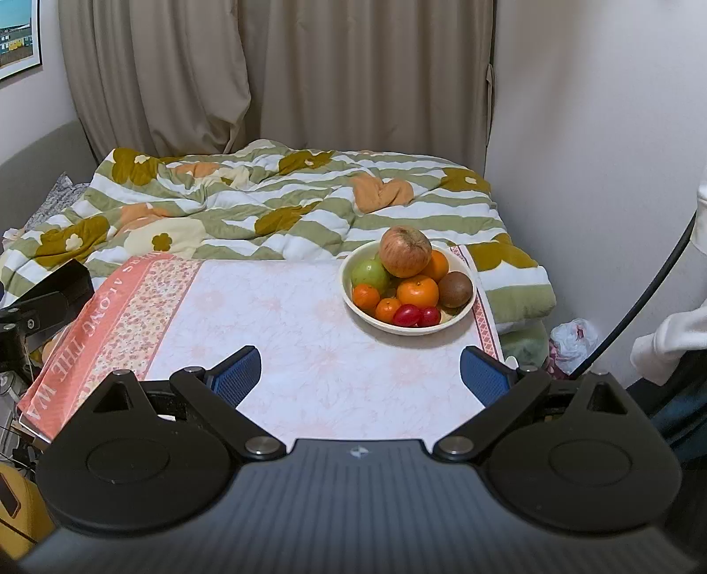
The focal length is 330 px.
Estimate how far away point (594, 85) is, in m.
0.602
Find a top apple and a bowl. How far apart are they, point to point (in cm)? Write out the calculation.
Top apple: pixel (405, 251), depth ~ 41.6 cm
Bowl: pixel (460, 316), depth ~ 41.4 cm
Offset in the image plane ~ 11.1 cm
Depth offset = 41.6 - 41.4 = 0.2 cm
Straight-line distance = sqrt(offset in the image plane**2 + depth offset**2) = sqrt(11.1**2 + 0.2**2) = 11.1 cm
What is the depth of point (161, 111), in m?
1.247
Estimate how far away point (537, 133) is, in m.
0.950
